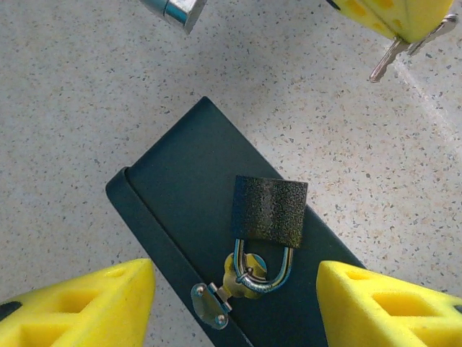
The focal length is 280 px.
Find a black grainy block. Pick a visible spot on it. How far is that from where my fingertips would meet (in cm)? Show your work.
Where the fingertips would meet: pixel (234, 276), depth ≈ 9.3 cm
Black grainy block: pixel (268, 206), depth ≈ 12.0 cm
Forward = object depth − fingertip depth = 12.0 − 9.3 = 2.7 cm
Right of the fingertips ≈ 1.5 cm
Down from the fingertips ≈ -2.0 cm
Straight-line distance = √(forward² + right² + down²) = √(2.7² + 1.5² + (-2.0)²) = 3.7 cm
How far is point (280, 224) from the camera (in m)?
0.12
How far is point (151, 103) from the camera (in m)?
0.29
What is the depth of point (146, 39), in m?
0.30
